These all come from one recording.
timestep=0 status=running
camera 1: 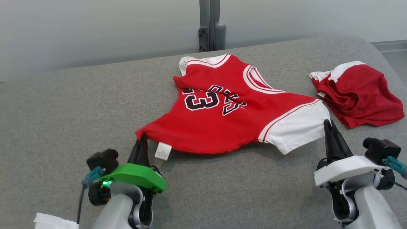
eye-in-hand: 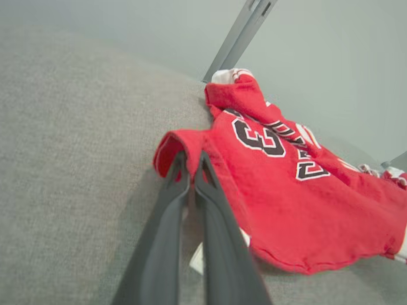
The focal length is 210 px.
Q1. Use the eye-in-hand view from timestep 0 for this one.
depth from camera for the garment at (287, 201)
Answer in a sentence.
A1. The distance from the camera to the garment at (287, 201) comes out to 8.9 inches.

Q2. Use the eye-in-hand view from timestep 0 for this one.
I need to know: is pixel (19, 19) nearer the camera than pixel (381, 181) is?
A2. yes

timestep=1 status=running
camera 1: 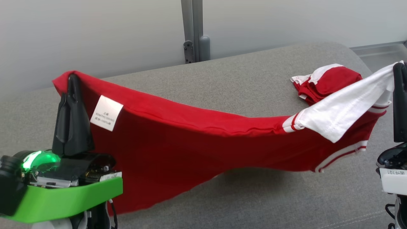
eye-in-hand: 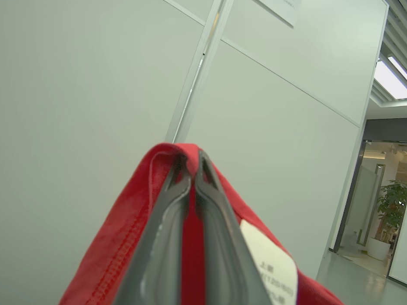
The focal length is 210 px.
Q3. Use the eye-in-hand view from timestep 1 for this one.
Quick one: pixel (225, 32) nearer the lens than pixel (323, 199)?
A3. yes

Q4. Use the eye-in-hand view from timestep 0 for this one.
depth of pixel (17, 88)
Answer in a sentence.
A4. The distance from the camera to pixel (17, 88) comes out to 6.6 inches.

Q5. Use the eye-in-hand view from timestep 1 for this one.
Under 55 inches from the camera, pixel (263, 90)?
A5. yes

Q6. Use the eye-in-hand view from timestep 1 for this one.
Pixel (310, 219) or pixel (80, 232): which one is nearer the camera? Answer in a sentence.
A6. Comparing pixel (310, 219) and pixel (80, 232), the smaller distance from the camera belongs to pixel (80, 232).

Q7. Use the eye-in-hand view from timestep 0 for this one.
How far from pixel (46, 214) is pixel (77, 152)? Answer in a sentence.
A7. The Euclidean distance from pixel (77, 152) to pixel (46, 214) measures 2.1 inches.

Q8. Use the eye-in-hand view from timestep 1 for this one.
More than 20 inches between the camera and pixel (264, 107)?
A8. yes

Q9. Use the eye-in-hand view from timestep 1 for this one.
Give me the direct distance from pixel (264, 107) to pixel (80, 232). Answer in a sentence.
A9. The distance separating pixel (264, 107) and pixel (80, 232) is roughly 33.1 inches.

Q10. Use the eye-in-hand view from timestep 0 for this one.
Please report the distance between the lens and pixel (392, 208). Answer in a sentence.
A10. Pixel (392, 208) appears at a camera distance of 10.2 inches.

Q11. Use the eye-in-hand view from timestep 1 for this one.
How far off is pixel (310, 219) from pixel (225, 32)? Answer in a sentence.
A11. Between pixel (225, 32) and pixel (310, 219), the distance is 39.0 inches.

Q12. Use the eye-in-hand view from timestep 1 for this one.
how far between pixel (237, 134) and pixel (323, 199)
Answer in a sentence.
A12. The vector from pixel (237, 134) to pixel (323, 199) has a length of 26.0 inches.

